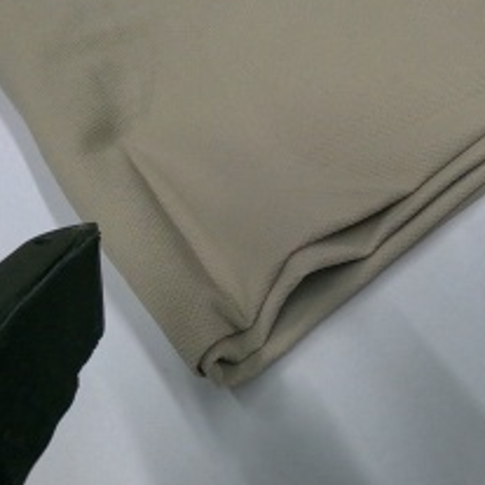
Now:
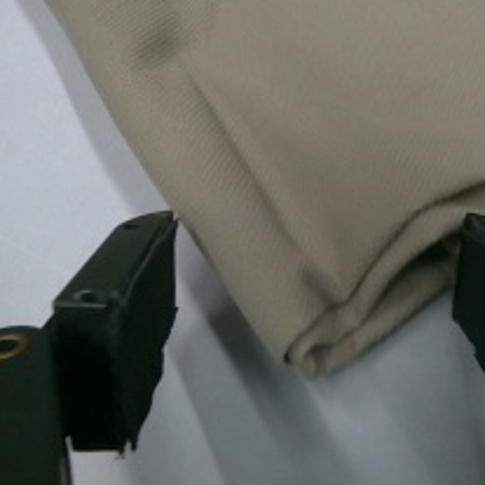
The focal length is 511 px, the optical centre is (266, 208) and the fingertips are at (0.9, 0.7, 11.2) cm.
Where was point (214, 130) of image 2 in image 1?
[145, 197]
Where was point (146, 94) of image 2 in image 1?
[90, 173]
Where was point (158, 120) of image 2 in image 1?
[101, 195]
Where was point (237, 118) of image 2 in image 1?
[166, 188]
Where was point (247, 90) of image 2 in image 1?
[174, 164]
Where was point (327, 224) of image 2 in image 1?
[230, 267]
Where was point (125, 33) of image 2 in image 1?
[74, 125]
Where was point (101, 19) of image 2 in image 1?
[55, 117]
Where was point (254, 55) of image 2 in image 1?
[180, 135]
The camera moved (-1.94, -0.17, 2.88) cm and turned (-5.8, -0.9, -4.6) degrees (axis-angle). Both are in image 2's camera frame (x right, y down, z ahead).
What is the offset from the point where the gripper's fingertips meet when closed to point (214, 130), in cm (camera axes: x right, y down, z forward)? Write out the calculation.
Same point in image 1: (145, 197)
Lens distortion: small
Corrected for the turn = (145, 197) rotated by (5.8, 0.9, 4.6) degrees = (156, 136)
Shift in x = 156 - 214 = -58 px
Pixels from centre = 156 - 266 = -110 px
Depth = (focal length * move right - pixels from centre * move ahead) / shift = (511 * (-1.94) - (-110) * 2.88) / (-58) = (-991.34 - (-316.8)) / (-58) = -674.54 / (-58) = 11.6 cm
Right of the camera = (x - centre x) * depth / focal length = (214 - 266) * 11.6 / 511 = -1.2 cm
Down from the camera = (y - centre y) * depth / focal length = (130 - 208) * 11.6 / 511 = -1.8 cm
Offset = (right, down, depth) - fingertips = (-1.2, -1.8, 11.6) - (0.9, 0.7, 11.2) = (-2.1, -2.5, 0.4) cm
Between the fingers? no
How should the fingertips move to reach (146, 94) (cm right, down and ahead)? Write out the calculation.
Same point in image 1: (90, 173)
Lens distortion: small
Corrected for the turn = (90, 173) rotated by (5.8, 0.9, 4.6) degrees = (102, 107)
Shift in x = 102 - 146 = -44 px
Pixels from centre = 102 - 266 = -164 px
Depth = (focal length * move right - pixels from centre * move ahead) / shift = (511 * (-1.94) - (-164) * 2.88) / (-44) = (-991.34 - (-472.32)) / (-44) = -519.02 / (-44) = 11.8 cm
Right of the camera = (x - centre x) * depth / focal length = (146 - 266) * 11.8 / 511 = -2.8 cm
Down from the camera = (y - centre y) * depth / focal length = (94 - 208) * 11.8 / 511 = -2.6 cm
Offset = (right, down, depth) - fingertips = (-2.8, -2.6, 11.8) - (0.9, 0.7, 11.2) = (-3.7, -3.3, 0.6) cm
Between the fingers? no
